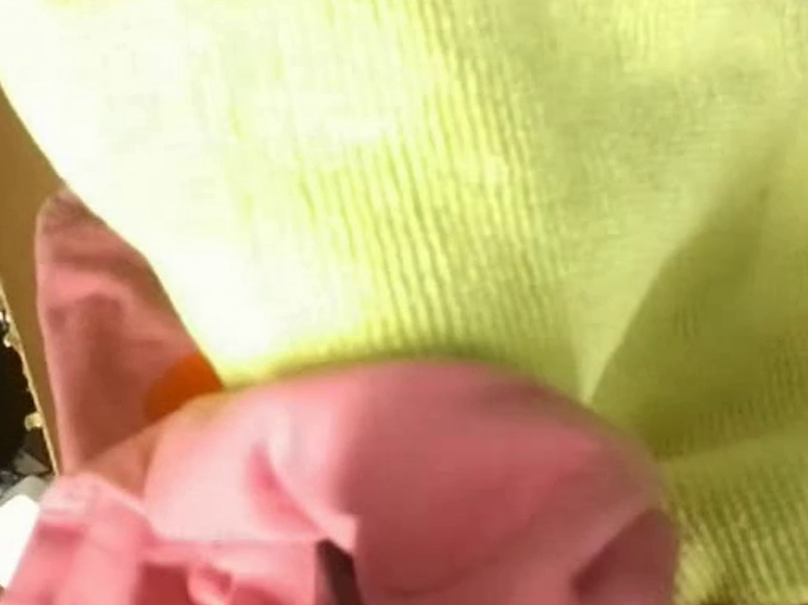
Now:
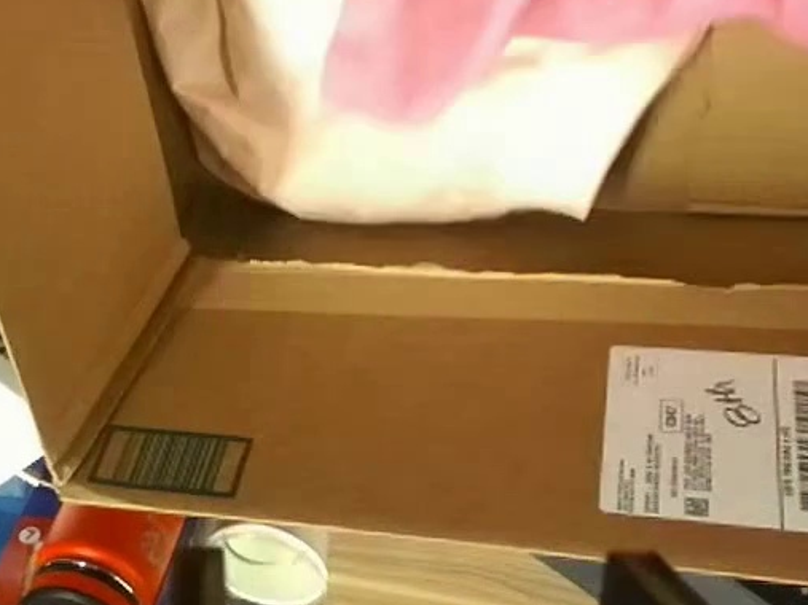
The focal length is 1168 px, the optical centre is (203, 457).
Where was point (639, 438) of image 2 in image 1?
hidden
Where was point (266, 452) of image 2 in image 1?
hidden
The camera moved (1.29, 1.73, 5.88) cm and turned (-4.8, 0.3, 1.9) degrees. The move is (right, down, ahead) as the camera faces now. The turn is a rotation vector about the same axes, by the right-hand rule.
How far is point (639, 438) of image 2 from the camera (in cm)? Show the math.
Same point in image 1: hidden, so can't triangulate
Estimated depth ≈ 52.6 cm
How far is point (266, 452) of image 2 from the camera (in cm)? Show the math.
Same point in image 1: hidden, so can't triangulate
Estimated depth ≈ 56.2 cm
